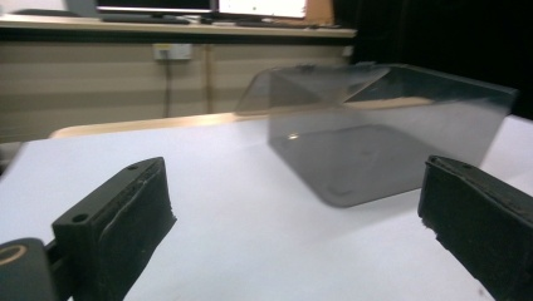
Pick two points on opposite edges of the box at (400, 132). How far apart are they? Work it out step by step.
True size: about 25.0 cm
Edges: (268, 138), (496, 129)
Size in pixels = sqrt((496 - 268)^2 + (138 - 129)^2) = 228 px
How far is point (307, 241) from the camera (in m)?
0.210
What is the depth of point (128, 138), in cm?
34.8
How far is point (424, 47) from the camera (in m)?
1.327
